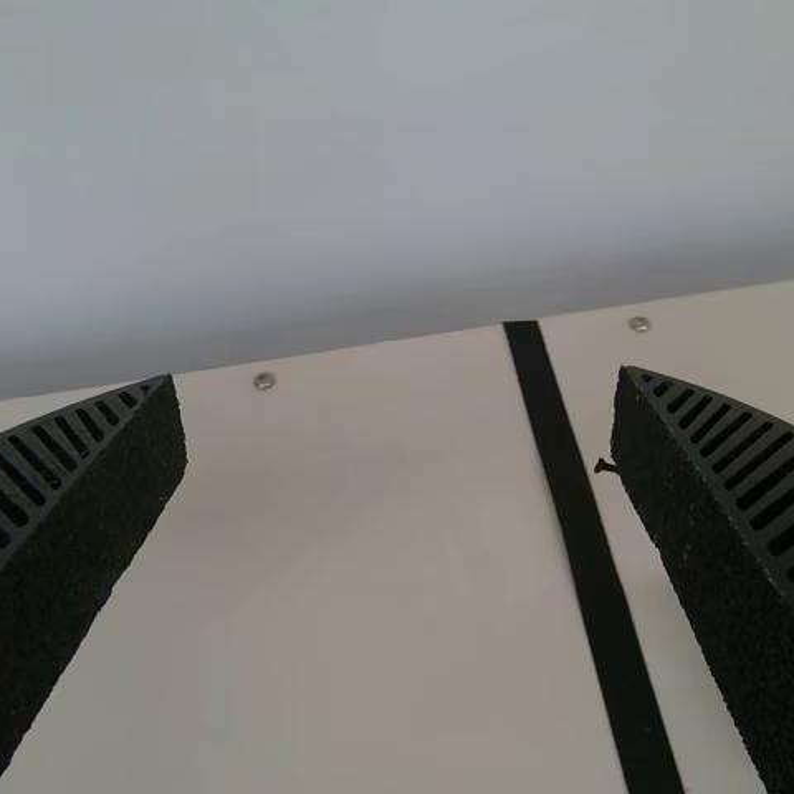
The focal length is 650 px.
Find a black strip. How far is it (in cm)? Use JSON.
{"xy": [647, 765], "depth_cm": 28.5}
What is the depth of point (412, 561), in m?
0.349
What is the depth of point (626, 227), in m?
0.465
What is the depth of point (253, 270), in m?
0.447
